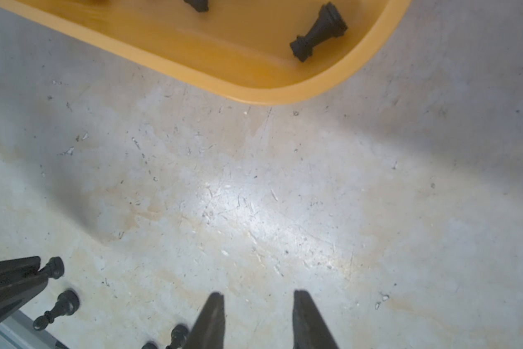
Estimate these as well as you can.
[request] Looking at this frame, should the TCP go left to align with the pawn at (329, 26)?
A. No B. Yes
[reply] A
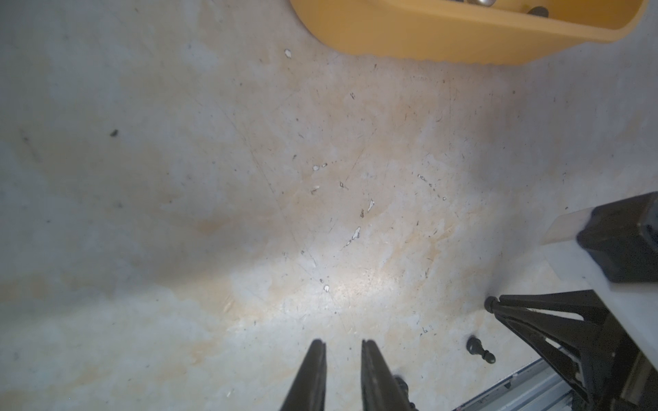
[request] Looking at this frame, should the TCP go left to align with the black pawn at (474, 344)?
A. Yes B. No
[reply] B
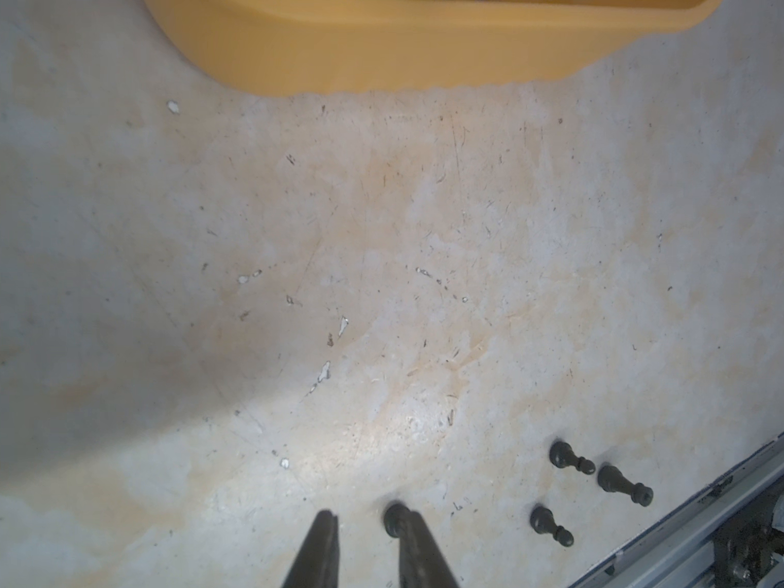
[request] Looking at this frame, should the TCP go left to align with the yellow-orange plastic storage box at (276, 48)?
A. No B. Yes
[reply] B
